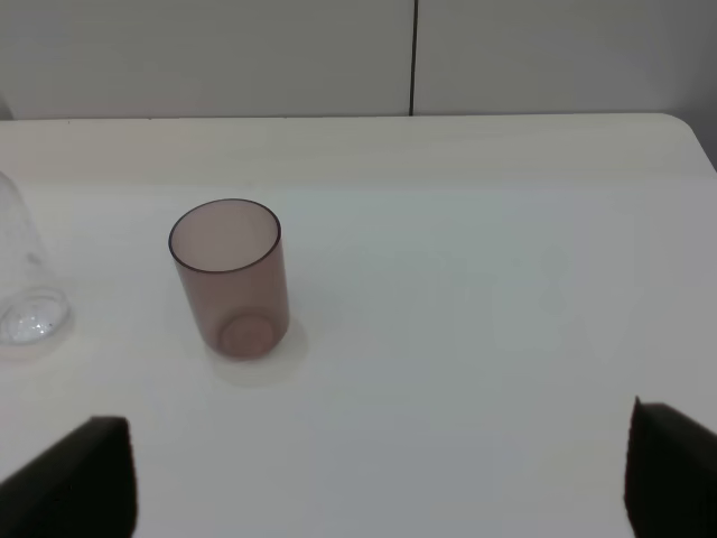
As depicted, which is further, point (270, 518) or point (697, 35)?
point (697, 35)

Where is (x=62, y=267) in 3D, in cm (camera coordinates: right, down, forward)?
(-22.9, -0.5, 53.1)

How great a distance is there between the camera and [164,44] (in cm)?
62.7

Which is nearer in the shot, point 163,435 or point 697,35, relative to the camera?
point 163,435

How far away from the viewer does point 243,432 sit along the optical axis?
0.42 meters

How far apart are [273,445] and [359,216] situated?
215 mm

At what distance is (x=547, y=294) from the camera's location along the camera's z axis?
0.48 m

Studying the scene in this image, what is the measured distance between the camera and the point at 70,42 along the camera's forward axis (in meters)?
0.63

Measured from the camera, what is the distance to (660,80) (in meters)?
0.63

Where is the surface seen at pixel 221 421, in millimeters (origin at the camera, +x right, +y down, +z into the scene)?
(-84, 93, 424)

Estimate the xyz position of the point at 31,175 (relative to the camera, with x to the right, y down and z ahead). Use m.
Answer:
(-0.296, -0.089, 0.622)

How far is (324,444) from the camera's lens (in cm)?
40.9

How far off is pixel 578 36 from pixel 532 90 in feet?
0.20

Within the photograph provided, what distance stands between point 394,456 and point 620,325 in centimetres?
18.4

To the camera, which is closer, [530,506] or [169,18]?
[530,506]

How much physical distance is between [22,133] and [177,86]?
0.16 meters

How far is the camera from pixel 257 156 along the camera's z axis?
621 millimetres

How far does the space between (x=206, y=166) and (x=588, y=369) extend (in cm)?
37.1

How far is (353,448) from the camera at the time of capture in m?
0.41

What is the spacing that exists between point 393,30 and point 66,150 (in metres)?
0.33

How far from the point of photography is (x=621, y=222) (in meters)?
0.54
